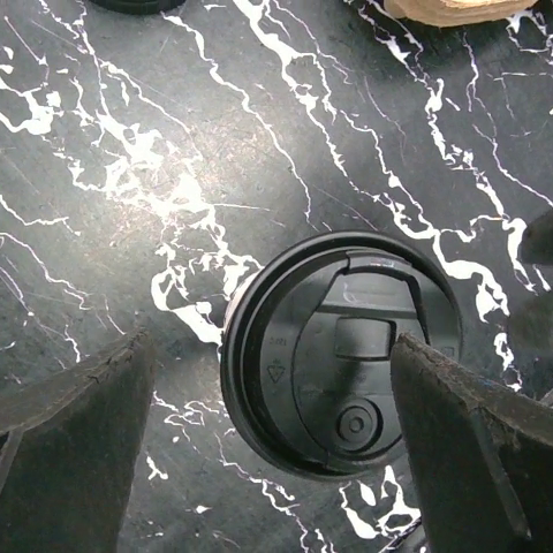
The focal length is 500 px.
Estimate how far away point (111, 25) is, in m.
0.261
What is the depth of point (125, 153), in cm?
26.5
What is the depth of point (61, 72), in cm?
25.6
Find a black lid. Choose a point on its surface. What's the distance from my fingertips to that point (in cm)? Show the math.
Where the fingertips would meet: pixel (271, 340), depth ~ 14.9 cm
Black lid: pixel (350, 290), depth ~ 16.3 cm
Forward = object depth - fingertip depth = 16.3 - 14.9 = 1.4 cm
Right of the fingertips ~ 2.6 cm
Down from the fingertips ~ -1.5 cm
Distance = sqrt(forward**2 + right**2 + down**2) = sqrt(1.4**2 + 2.6**2 + (-1.5)**2) = 3.3 cm
